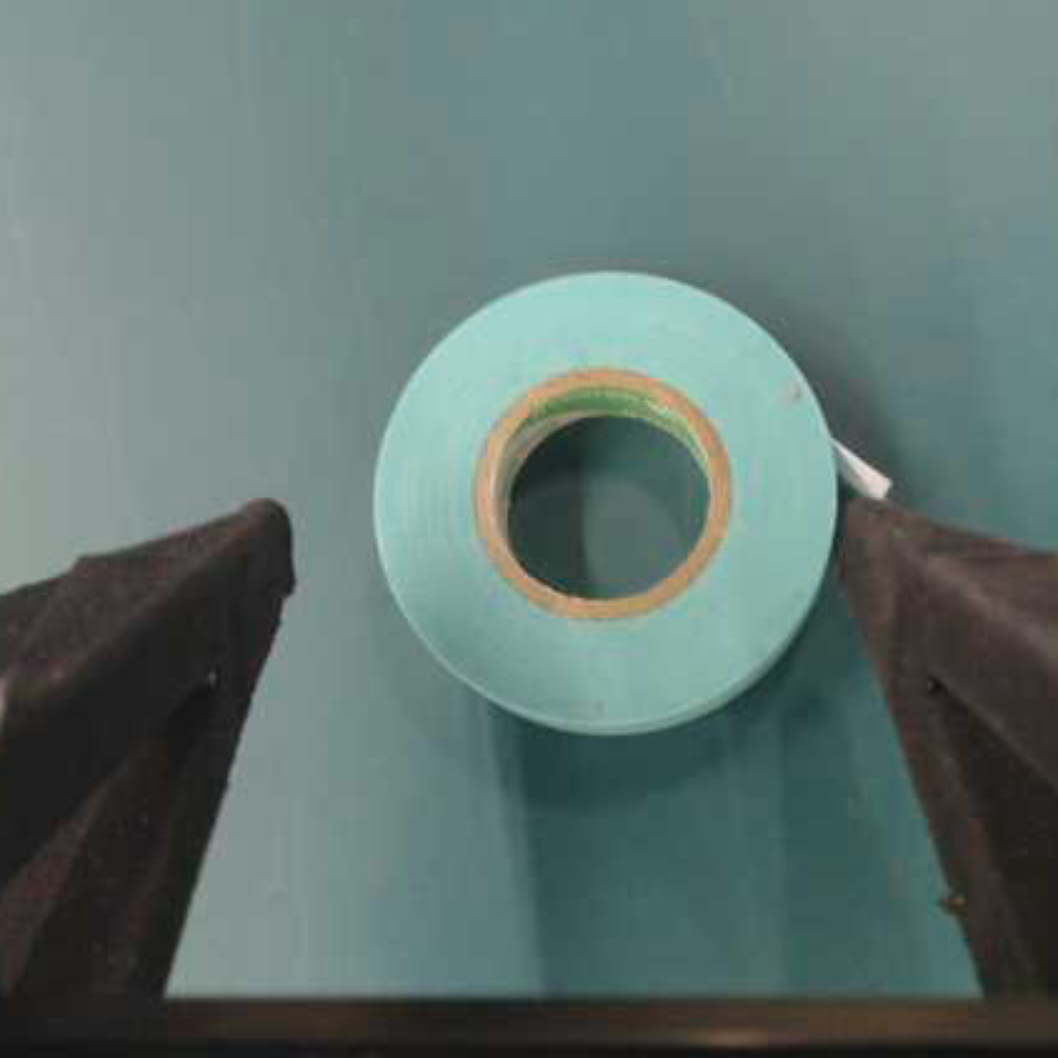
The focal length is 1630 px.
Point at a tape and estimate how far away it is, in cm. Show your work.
Position in the image: (581, 346)
Edge pixels: (400, 397), (812, 603)
Apparent size = sqrt((812 - 400)^2 + (603 - 397)^2) = 461 px
Physical size: about 5.3 cm
Distance from the camera = focal length * physical size / apparent size = 1630 * 5.3 / 461 = 18.7 cm
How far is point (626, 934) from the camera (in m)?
0.184
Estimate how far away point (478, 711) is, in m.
0.193
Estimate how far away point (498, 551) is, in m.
0.185
